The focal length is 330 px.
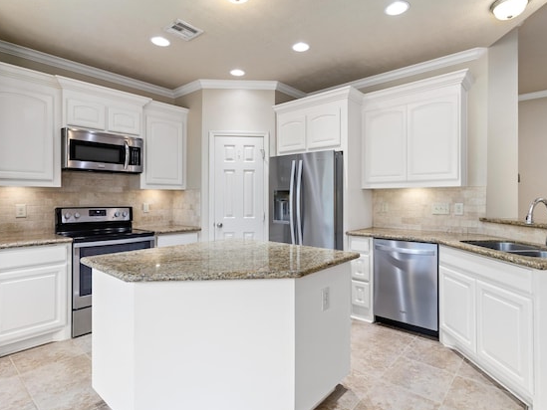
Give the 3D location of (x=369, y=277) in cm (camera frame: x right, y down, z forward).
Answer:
(95, 71, 325)

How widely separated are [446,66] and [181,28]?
2565 mm

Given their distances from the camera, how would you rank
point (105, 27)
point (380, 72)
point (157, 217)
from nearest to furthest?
point (105, 27) < point (380, 72) < point (157, 217)

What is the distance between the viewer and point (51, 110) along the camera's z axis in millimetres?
3128

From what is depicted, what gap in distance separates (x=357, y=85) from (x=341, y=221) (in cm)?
171

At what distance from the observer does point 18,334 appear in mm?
2706

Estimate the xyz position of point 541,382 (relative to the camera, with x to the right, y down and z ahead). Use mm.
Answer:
(1499, 994, 1793)

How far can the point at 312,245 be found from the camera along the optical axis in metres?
3.46

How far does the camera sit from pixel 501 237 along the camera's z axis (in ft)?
9.12

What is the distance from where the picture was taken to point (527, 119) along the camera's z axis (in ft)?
16.3

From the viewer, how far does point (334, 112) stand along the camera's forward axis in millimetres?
3454

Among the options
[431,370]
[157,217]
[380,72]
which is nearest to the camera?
[431,370]

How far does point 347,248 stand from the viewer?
11.1 ft

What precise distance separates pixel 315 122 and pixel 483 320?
2.40 meters

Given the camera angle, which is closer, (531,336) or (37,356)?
(531,336)

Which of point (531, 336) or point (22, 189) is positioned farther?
point (22, 189)

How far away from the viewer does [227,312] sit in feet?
5.34

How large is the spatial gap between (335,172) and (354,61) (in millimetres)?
1175

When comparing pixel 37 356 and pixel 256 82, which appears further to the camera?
pixel 256 82

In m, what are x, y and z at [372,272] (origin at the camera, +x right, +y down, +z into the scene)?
(0.97, 0.66, 3.22)

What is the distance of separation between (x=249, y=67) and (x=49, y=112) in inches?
76.6

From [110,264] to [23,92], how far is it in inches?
85.2

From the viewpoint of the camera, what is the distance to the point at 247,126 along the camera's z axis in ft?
13.3
